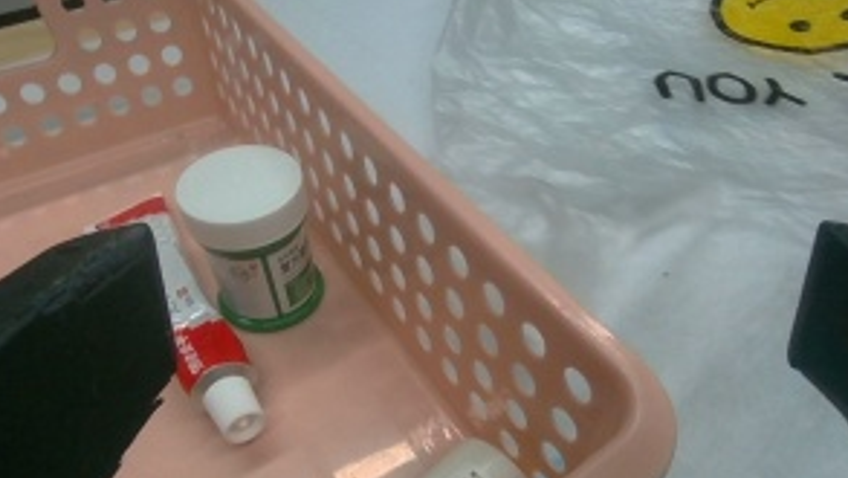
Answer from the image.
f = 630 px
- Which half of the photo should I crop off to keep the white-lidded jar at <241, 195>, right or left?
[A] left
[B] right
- [B]
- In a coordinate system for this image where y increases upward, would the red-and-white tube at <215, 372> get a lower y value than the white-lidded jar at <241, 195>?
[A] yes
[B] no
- [A]
